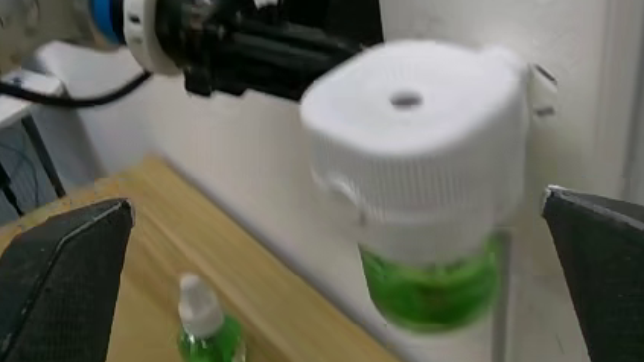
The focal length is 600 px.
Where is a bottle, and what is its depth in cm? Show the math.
Location: (209, 342)
Edges: (181, 327), (239, 327)
Apparent size = 239 - 181 = 58 px
Physical size ≈ 4.0 cm
Depth = focal length × physical size / apparent size = 600 × 4.0 / 58 = 41.4 cm
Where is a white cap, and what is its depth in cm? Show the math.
Location: (200, 309)
Edges: (188, 274), (209, 337)
Apparent size = √((209 - 188)² + (337 - 274)²) = 66 px
Physical size ≈ 4.4 cm
Depth = focal length × physical size / apparent size = 600 × 4.4 / 66 = 40.0 cm
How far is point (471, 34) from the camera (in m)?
0.189
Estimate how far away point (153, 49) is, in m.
0.233
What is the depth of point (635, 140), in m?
0.197
